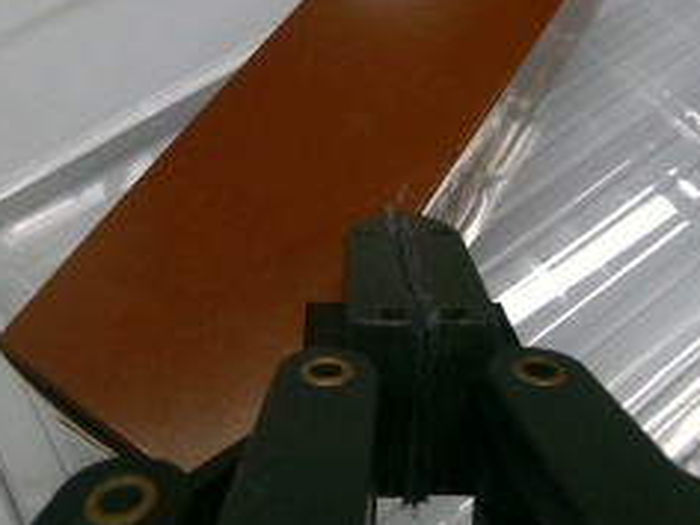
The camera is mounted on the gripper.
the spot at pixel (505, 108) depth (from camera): 136 mm
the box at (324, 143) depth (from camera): 106 mm
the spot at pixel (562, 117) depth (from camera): 193 mm
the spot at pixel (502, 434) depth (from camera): 68 mm
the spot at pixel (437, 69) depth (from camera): 116 mm
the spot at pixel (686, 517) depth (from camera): 52 mm
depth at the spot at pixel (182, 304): 93 mm
